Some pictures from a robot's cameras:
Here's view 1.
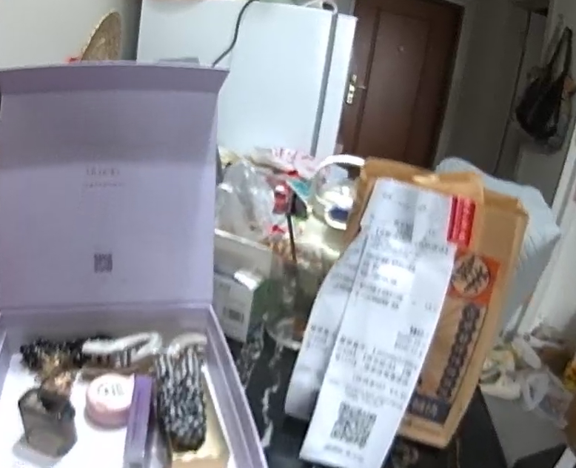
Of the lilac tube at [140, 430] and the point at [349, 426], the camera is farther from the point at [349, 426].
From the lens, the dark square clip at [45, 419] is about 30.1 cm away.
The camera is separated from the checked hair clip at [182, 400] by 31.4 cm.
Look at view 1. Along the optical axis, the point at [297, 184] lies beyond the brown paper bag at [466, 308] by 53.3 cm.
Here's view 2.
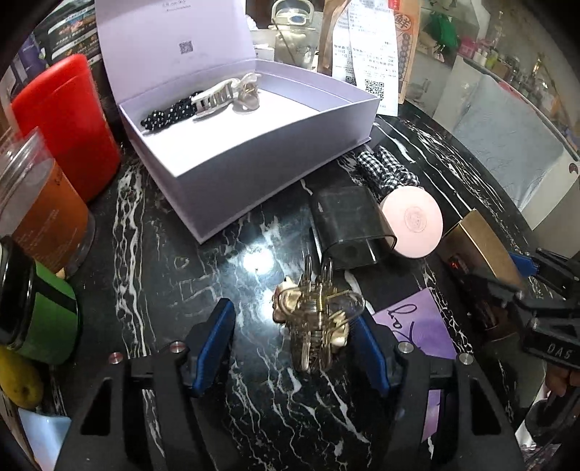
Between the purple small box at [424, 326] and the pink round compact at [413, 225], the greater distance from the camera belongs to the pink round compact.
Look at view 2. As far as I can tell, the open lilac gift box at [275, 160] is 14.7 cm from the camera.
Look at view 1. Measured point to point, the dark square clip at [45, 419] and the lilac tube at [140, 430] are 8.7 cm apart.
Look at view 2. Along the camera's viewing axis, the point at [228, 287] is 13.3 cm out.
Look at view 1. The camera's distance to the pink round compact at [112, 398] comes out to 35.2 cm.
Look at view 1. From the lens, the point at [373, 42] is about 363.7 cm away.
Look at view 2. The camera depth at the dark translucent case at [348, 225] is 11.8 cm.
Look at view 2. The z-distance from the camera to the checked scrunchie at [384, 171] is 17.2 cm.
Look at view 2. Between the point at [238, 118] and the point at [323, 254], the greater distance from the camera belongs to the point at [238, 118].
